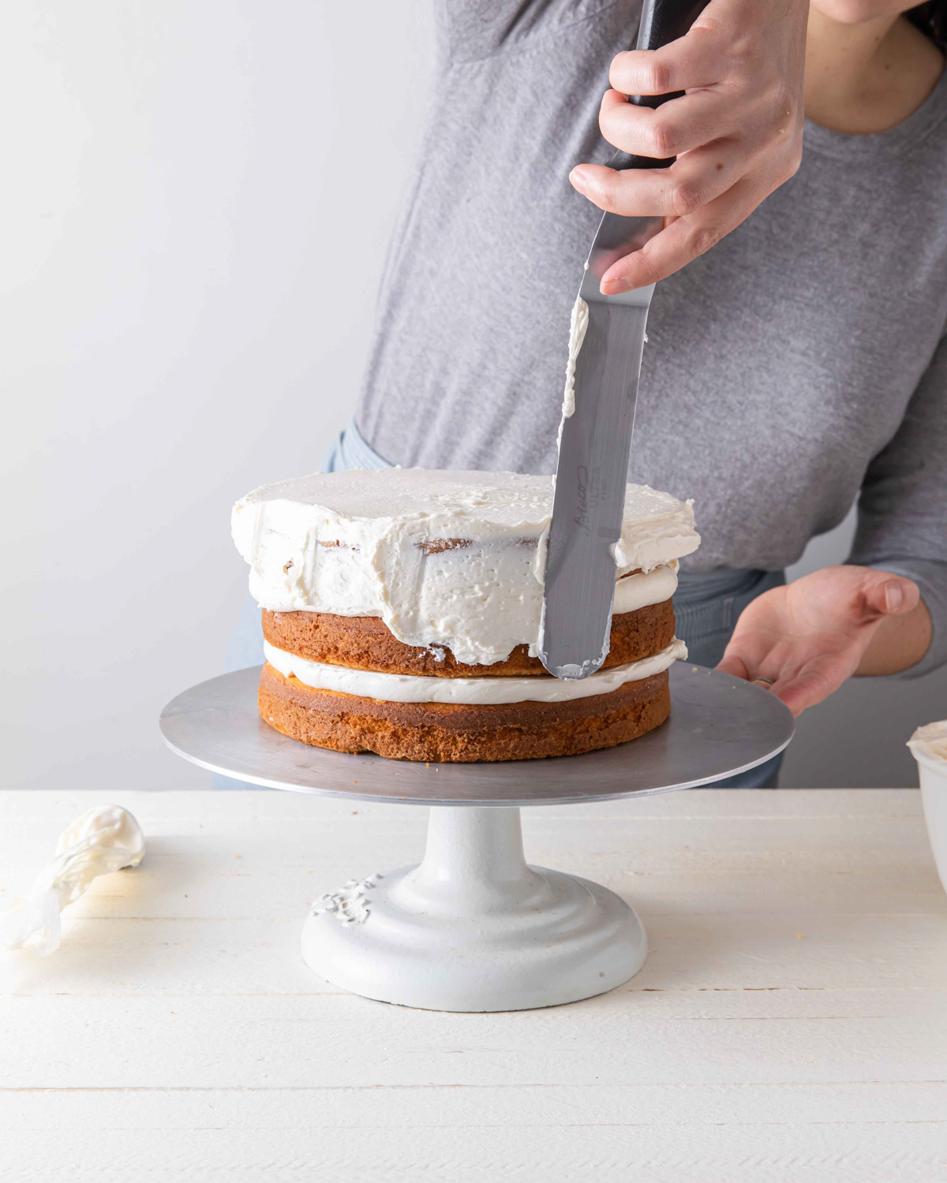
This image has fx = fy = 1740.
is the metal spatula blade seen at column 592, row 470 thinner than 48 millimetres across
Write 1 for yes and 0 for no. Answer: 1
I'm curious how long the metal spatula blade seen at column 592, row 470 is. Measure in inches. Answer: Maybe 8.4 inches.
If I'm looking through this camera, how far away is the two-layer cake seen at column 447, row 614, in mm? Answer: 812 millimetres from the camera.
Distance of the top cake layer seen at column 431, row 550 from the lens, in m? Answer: It's about 0.808 metres away.
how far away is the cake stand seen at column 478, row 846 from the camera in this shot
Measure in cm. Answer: Depth: 87.7 centimetres.
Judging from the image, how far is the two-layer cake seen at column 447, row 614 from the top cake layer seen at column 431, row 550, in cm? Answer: Close to 3.1 centimetres.
